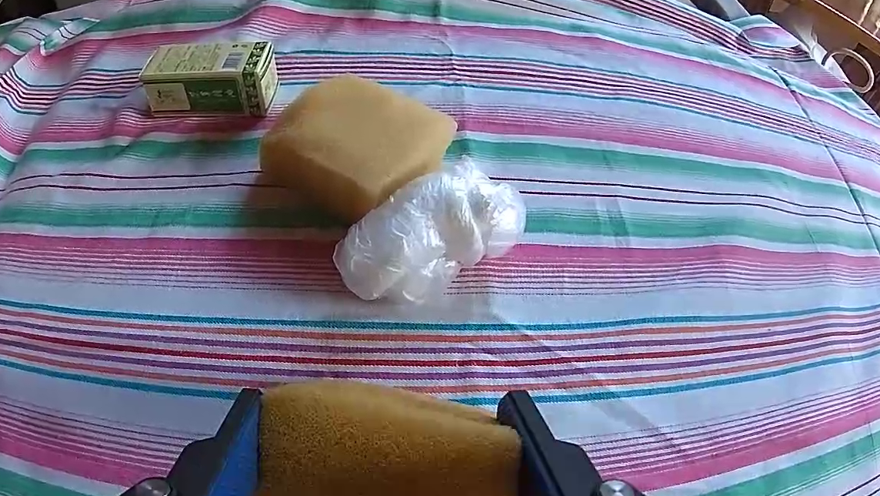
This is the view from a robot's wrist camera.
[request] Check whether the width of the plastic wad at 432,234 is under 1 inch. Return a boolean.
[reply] False
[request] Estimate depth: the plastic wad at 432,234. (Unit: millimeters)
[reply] Roughly 164 millimeters.
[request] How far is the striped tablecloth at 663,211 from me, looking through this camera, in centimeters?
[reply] Estimated at 21.0 centimeters.
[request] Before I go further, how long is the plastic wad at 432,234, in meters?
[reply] close to 0.071 meters
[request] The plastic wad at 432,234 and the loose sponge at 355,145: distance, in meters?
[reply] Just about 0.050 meters.
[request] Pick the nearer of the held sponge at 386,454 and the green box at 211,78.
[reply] The held sponge is closest.
